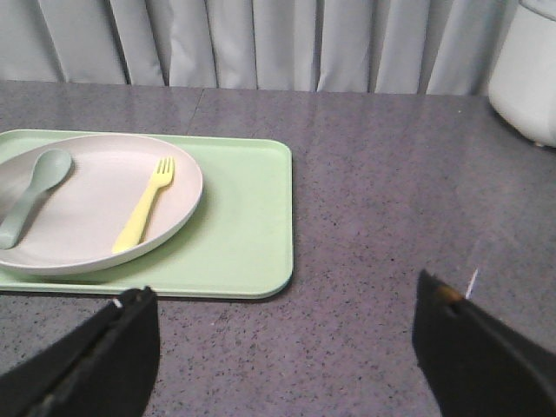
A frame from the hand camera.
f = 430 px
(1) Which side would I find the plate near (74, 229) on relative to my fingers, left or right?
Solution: left
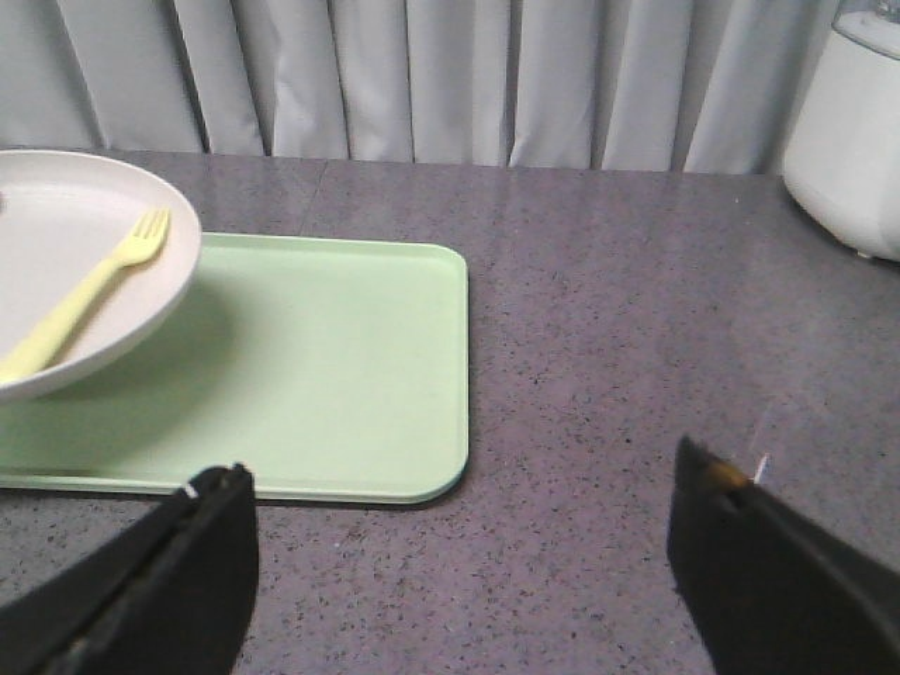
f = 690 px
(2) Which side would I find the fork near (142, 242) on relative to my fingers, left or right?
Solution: left
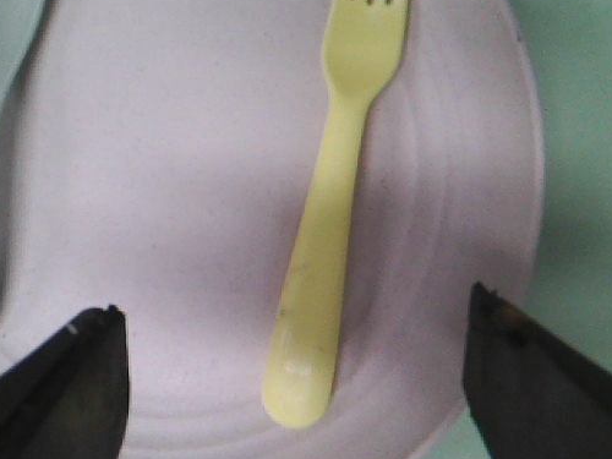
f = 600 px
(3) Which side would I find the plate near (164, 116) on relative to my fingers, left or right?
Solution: left
